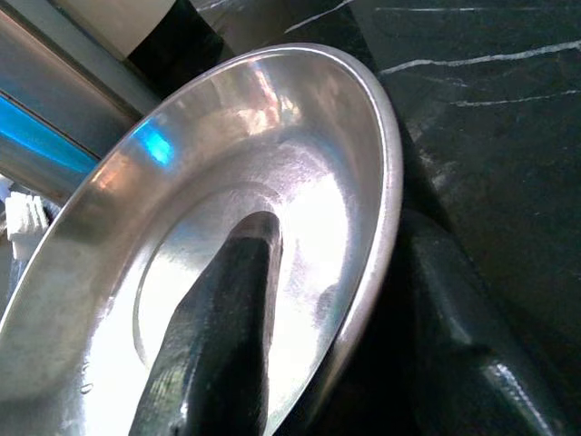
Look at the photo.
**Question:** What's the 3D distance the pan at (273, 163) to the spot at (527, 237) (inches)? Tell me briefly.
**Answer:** Close to 4.0 inches.

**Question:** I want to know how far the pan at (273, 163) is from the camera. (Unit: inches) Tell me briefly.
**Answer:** Maybe 6.5 inches.

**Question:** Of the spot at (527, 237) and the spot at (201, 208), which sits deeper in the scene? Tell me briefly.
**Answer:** The spot at (201, 208) is farther.

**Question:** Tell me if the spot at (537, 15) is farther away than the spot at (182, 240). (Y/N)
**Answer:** N

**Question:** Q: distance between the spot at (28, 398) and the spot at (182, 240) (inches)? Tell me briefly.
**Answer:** Somewhere around 3.7 inches.

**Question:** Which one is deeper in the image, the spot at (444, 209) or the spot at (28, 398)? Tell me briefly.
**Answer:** The spot at (28, 398) sits farther back.

